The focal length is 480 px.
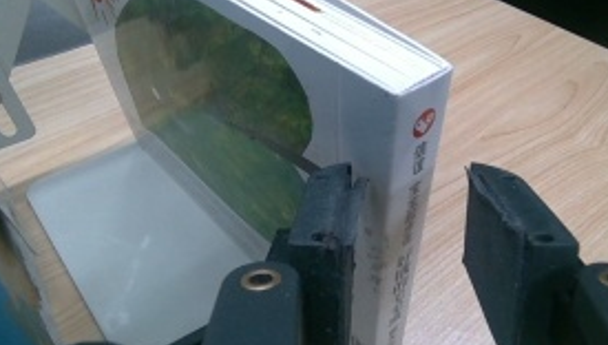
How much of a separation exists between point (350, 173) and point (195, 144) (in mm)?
117

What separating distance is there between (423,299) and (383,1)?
0.280m

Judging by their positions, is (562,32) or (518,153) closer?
(518,153)

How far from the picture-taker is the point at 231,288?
69 mm

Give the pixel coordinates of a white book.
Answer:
(224, 78)

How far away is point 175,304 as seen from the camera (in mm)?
200

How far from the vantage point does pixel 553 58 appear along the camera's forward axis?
0.328 metres

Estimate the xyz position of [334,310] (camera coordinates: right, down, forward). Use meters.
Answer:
(0.005, 0.022, 0.075)

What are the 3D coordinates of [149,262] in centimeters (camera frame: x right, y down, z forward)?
(-6.6, 3.9, 21.6)

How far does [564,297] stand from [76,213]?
0.223m

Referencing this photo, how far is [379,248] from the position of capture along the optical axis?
0.342ft

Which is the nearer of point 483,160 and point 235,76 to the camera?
point 235,76

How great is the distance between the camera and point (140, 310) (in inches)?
7.82

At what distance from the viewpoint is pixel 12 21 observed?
0.692ft

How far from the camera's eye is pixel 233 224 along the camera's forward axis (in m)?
0.211

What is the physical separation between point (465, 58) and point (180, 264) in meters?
0.237

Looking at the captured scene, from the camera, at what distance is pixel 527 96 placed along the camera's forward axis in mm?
297
